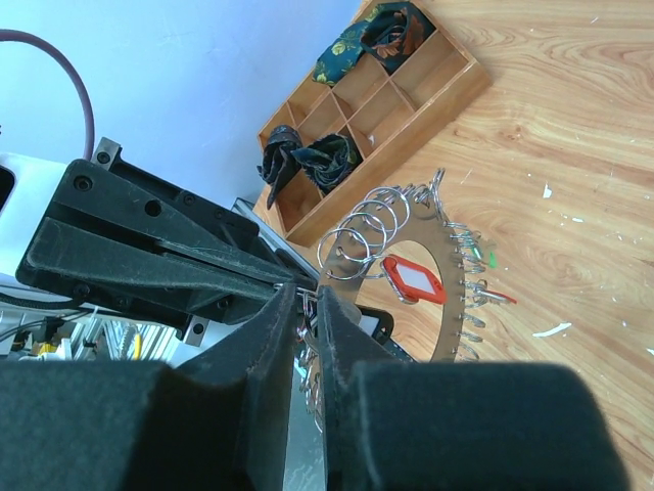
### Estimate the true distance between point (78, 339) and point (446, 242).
1.387 metres

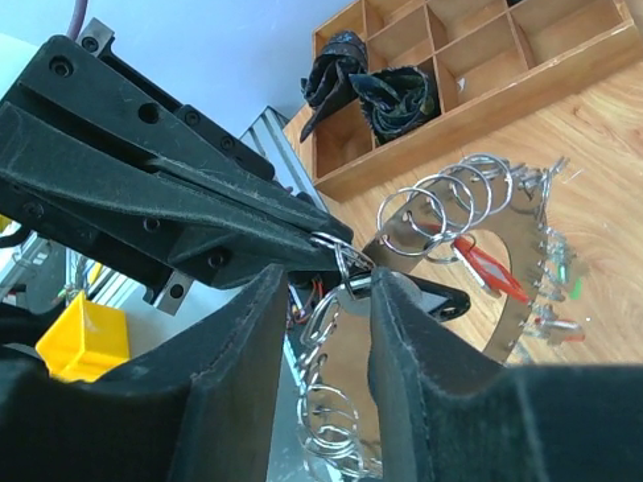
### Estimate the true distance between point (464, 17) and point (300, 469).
0.515 metres

